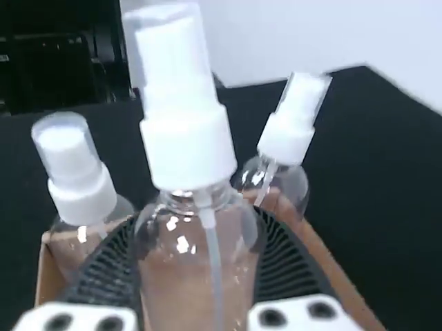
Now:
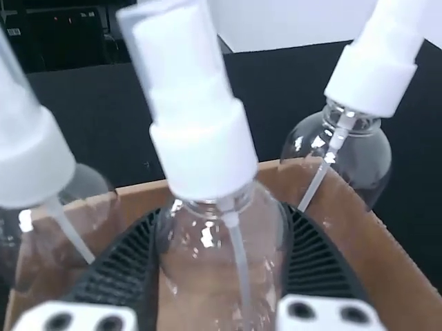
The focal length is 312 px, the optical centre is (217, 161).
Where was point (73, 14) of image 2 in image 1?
[61, 41]
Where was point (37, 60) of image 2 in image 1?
[26, 84]
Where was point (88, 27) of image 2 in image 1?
[76, 54]
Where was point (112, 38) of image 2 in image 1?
[99, 61]
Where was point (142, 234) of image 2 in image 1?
on the gripper
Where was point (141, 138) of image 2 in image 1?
[128, 169]
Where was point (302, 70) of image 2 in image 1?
[267, 105]
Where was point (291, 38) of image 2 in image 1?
[268, 64]
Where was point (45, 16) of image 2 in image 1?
[34, 43]
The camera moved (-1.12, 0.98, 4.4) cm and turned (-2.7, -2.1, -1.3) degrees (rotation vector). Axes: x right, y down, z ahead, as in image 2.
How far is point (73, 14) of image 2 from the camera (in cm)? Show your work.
Match in image 1: (61, 41)
Lens distortion: small
Corrected for the turn = (61, 41) rotated by (2.7, 2.1, 1.3) degrees = (75, 23)
Parallax in y = 23 - 14 = 9 px, too small to triangulate
Depth ~ 119.5 cm
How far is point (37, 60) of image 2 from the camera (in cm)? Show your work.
Match in image 1: (26, 84)
Lens distortion: small
Corrected for the turn = (26, 84) rotated by (2.7, 2.1, 1.3) degrees = (41, 66)
Parallax in y = 66 - 60 = 6 px, too small to triangulate
Depth ~ 119.1 cm
